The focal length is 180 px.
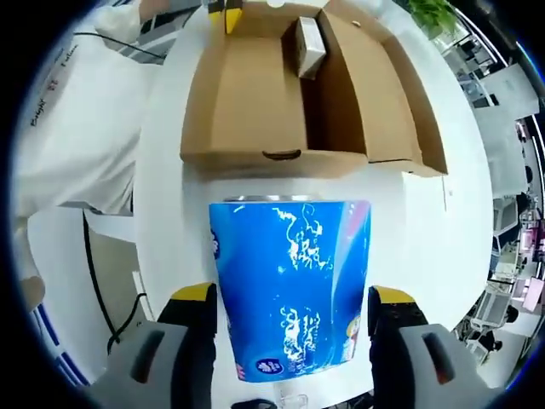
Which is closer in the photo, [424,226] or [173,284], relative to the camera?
[173,284]

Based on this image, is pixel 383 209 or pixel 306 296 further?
pixel 383 209

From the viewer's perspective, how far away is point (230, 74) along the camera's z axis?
0.670 ft

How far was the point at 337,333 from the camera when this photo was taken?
9.2 cm

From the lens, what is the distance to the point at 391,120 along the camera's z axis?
0.550 ft

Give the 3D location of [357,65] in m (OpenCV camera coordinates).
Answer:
(0.083, -0.169, 0.150)

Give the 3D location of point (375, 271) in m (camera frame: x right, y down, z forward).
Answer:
(0.133, 0.096, 0.238)

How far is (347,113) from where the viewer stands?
16.0 centimetres

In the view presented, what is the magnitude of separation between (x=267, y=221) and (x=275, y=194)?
0.130 meters

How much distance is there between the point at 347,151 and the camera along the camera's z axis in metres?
0.167

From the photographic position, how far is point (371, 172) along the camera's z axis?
24.3 cm

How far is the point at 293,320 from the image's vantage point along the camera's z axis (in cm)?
8.6

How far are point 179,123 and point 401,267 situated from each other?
40.8cm

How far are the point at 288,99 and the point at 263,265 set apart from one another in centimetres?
22.6

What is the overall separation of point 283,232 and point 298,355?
0.272 ft

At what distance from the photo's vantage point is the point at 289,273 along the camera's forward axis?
87 millimetres

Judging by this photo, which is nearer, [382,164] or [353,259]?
[353,259]
